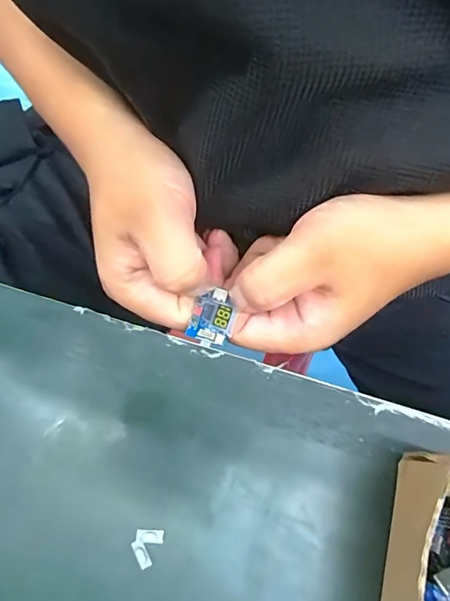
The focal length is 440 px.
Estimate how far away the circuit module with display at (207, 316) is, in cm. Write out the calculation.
Edge pixels: (222, 289), (204, 341)
True size: about 2.9 cm
Size in the image = sqrt((222 - 204)^2 + (341 - 289)^2) = 55 px
Depth = focal length * true size / size in the image = 440 * 2.9 / 55 = 23.2 cm
